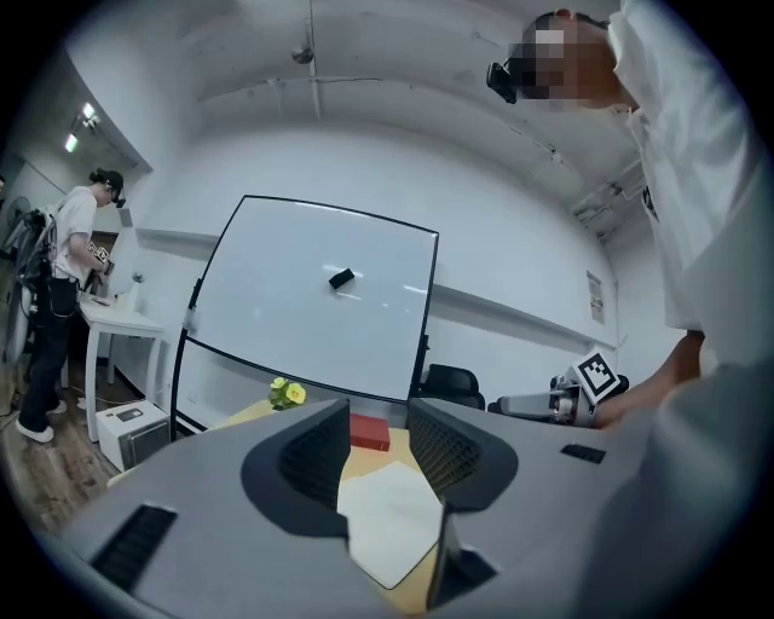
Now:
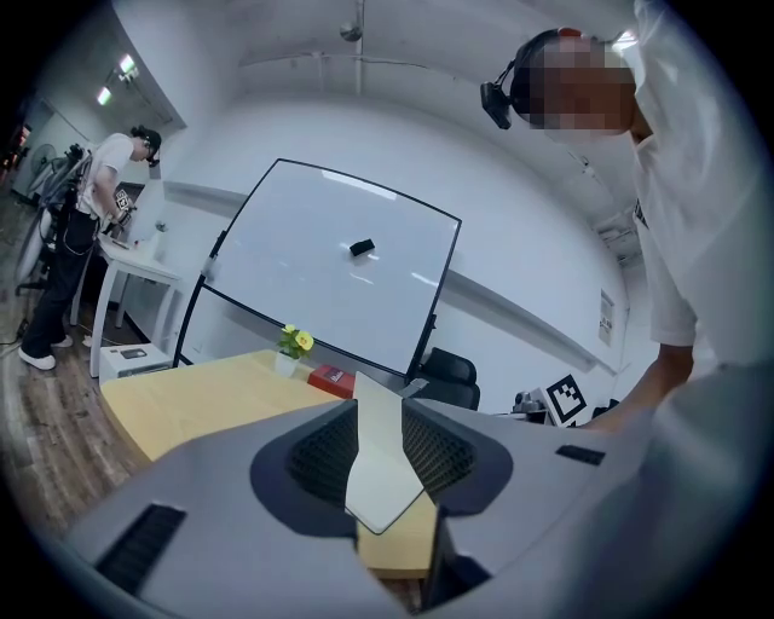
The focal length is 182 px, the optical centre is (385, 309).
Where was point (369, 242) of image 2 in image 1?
[348, 272]
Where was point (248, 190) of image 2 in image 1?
[219, 231]
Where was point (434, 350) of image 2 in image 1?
[432, 366]
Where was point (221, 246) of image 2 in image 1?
[199, 295]
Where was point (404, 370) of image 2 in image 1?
[404, 397]
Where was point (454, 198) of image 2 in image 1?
[427, 210]
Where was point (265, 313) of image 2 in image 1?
[252, 361]
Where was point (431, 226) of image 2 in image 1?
[408, 243]
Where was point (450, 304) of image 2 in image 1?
[440, 316]
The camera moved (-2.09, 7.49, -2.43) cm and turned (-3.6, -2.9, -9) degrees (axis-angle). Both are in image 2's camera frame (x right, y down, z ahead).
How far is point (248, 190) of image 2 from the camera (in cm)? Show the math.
Same point in image 1: (219, 231)
Lens distortion: too large to triangulate
Estimated depth ~ 103.7 cm
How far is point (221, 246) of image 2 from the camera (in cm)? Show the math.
Same point in image 1: (199, 295)
Lens distortion: too large to triangulate
Estimated depth ~ 80.3 cm
